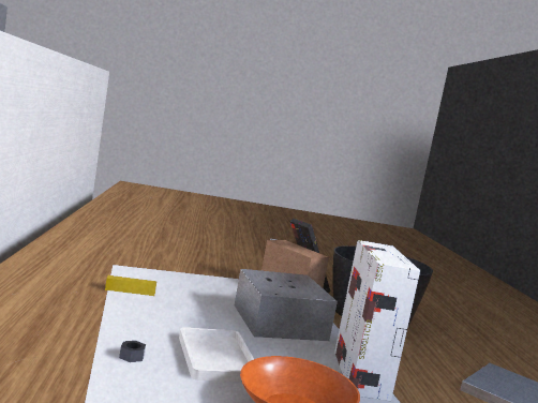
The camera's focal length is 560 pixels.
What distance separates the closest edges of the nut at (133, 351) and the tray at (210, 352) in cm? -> About 4.6cm.
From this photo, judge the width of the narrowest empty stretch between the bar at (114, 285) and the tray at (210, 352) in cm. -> About 14.3cm.
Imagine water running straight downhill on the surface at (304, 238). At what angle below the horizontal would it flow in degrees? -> About 56°.
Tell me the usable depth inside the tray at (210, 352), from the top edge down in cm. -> About 0.8cm.
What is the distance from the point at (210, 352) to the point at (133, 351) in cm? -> About 9.8cm.
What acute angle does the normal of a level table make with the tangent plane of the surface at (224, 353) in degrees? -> About 90°.
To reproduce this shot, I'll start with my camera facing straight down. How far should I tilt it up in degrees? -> About 82°.
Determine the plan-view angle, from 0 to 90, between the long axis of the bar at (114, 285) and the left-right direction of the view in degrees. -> About 9°.
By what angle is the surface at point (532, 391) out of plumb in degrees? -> About 90°.
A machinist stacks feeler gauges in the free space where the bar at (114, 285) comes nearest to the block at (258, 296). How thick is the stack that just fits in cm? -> About 12.0cm.
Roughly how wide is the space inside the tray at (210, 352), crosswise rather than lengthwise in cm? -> About 6.9cm.
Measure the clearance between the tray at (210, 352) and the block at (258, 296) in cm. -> About 3.1cm.
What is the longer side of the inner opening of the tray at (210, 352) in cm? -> About 10.9cm.
